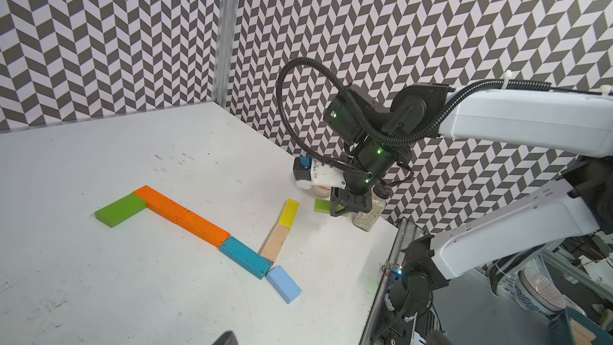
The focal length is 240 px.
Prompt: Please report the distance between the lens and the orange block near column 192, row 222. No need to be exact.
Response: 17 in

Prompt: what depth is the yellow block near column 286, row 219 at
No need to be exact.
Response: 21 in

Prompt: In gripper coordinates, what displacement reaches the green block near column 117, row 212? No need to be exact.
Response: Left: 13 in, down: 4 in and forward: 11 in

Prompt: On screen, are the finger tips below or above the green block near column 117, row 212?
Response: Below

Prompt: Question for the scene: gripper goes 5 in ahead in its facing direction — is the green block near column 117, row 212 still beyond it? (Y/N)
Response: Y

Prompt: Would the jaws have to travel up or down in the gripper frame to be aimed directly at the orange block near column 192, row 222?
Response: Down

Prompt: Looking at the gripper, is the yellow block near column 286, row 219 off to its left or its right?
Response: Left

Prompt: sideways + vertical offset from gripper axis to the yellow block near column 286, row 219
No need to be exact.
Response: Left: 3 in and down: 8 in

